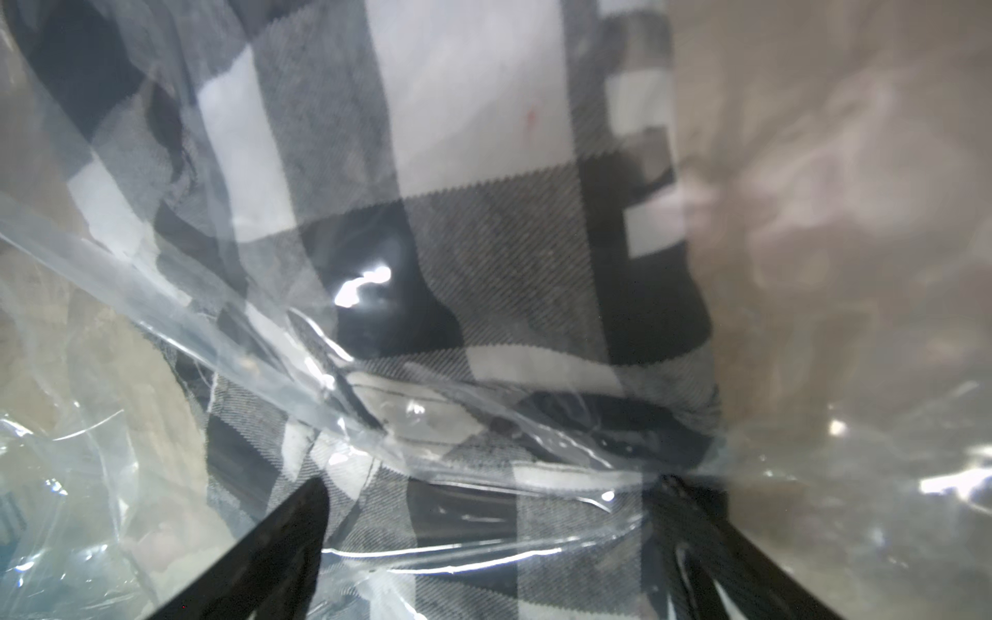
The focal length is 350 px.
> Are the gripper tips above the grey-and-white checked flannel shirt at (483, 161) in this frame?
No.
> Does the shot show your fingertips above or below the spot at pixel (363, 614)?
Above.
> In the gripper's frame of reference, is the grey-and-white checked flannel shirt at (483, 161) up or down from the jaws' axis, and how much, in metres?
0.081 m up.
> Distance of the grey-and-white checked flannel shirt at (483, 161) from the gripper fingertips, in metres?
~0.082 m.
